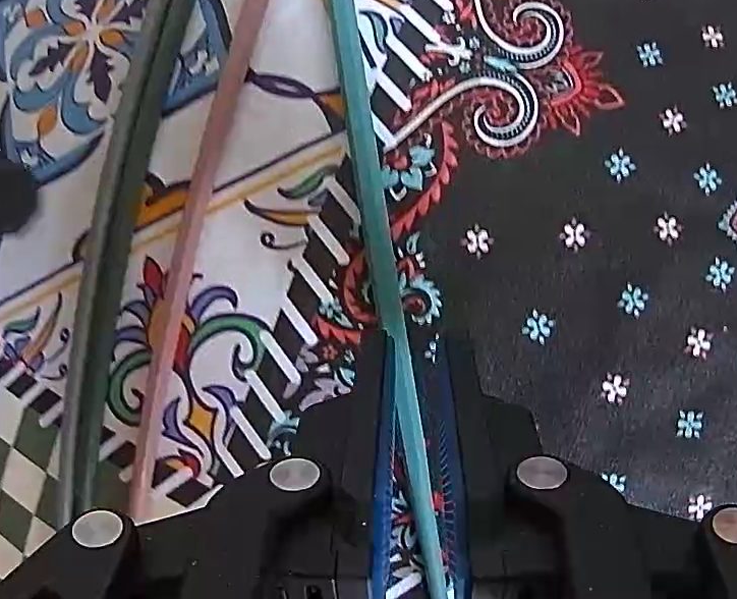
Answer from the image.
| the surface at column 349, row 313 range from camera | 5.9 in |
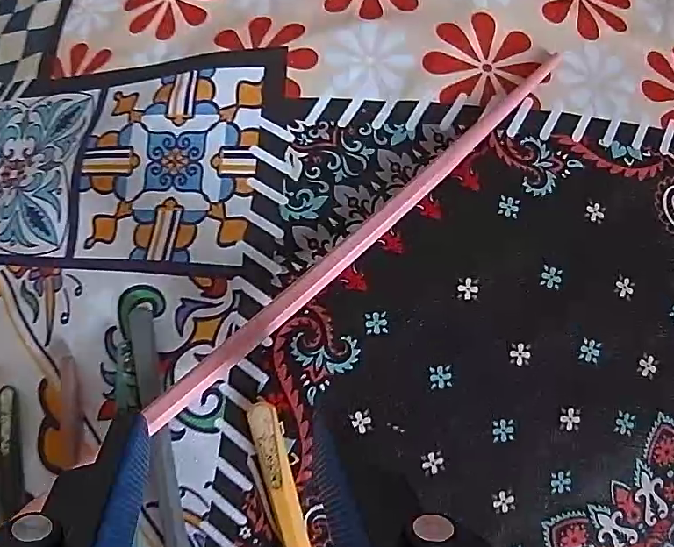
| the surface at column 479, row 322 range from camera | 5.6 in |
